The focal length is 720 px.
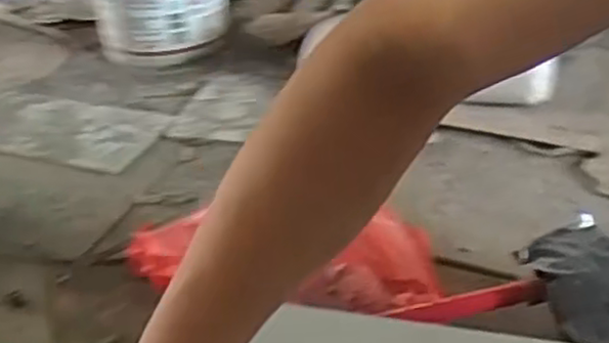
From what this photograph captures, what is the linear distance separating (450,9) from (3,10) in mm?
1743

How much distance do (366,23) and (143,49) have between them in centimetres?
114.4

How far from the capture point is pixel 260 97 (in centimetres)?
128.6

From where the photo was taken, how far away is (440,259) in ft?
2.89

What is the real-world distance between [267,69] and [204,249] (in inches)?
39.85

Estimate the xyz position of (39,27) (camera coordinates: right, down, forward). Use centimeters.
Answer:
(-65.0, -35.4, 171.5)

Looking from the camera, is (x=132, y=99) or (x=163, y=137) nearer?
(x=163, y=137)

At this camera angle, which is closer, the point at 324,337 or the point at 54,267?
the point at 324,337

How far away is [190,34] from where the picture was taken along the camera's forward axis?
147.7 centimetres

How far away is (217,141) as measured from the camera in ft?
3.83

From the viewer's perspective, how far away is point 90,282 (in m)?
0.88

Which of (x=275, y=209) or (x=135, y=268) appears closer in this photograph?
(x=275, y=209)

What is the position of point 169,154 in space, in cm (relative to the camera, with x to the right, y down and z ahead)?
(-21.8, -2.8, 114.3)

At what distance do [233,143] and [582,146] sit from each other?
52.5 cm

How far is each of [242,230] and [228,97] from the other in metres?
0.92

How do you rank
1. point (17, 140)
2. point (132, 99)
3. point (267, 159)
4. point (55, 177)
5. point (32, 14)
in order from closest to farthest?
point (267, 159) < point (55, 177) < point (17, 140) < point (132, 99) < point (32, 14)

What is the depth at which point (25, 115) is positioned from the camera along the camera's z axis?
129.5 cm

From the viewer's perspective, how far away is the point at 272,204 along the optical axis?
399 millimetres

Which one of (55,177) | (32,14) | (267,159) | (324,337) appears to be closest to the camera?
(267,159)

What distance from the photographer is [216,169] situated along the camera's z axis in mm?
1102

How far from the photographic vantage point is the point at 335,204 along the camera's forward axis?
1.350 feet

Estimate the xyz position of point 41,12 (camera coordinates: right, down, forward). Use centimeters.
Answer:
(-67.3, -40.6, 178.8)

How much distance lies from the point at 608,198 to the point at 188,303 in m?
0.74
